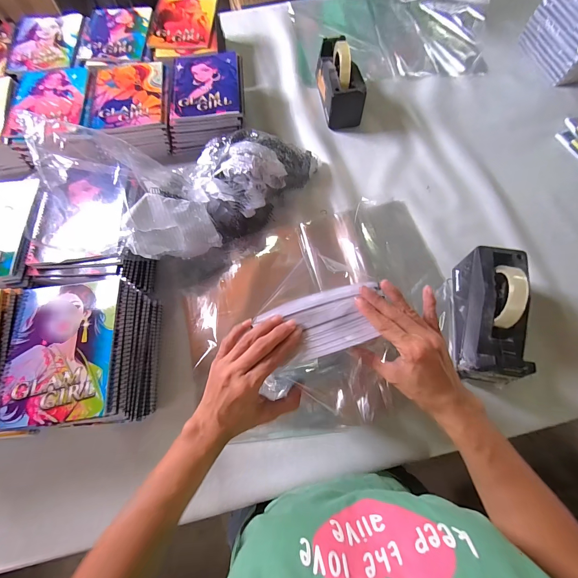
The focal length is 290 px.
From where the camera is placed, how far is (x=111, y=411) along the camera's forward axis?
390 millimetres

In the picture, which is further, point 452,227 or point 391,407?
point 452,227

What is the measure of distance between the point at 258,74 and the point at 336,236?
1.738 feet

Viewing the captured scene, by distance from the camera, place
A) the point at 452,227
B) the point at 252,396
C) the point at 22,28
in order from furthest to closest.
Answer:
the point at 22,28 > the point at 452,227 > the point at 252,396

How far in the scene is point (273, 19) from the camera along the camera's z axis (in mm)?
837

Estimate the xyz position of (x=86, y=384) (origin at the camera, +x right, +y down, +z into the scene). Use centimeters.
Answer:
(-27.8, 13.2, 39.8)

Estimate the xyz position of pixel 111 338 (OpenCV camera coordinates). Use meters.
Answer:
(-0.257, 0.072, 0.419)

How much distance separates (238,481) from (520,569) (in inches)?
13.56

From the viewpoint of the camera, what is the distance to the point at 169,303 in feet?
1.813

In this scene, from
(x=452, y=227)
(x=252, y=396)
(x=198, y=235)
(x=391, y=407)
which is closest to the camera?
(x=252, y=396)

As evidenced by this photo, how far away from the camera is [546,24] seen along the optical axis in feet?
2.270

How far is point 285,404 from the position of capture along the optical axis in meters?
0.314

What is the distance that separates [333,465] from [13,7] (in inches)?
90.97

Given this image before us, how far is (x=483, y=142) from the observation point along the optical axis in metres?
0.649

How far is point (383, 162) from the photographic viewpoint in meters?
0.648

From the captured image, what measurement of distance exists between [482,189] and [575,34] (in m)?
0.424

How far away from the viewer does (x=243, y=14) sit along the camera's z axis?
2.808ft

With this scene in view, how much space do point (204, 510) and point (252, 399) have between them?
254 mm

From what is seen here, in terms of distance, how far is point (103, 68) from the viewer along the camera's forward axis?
66.4 centimetres

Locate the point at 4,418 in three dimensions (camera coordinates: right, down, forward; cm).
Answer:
(-37.2, 17.0, 38.0)

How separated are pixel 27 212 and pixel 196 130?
1.166 ft

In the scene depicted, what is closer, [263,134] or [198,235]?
[198,235]

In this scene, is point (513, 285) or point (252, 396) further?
point (513, 285)
